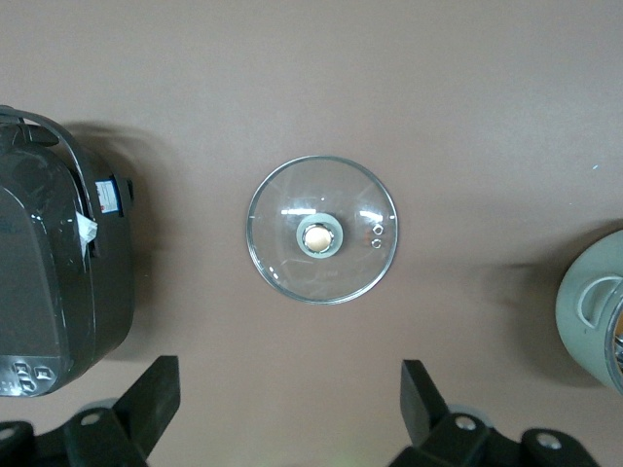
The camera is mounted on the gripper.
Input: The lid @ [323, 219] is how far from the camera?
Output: 55.7 cm
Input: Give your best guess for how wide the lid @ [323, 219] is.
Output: 23.8 cm
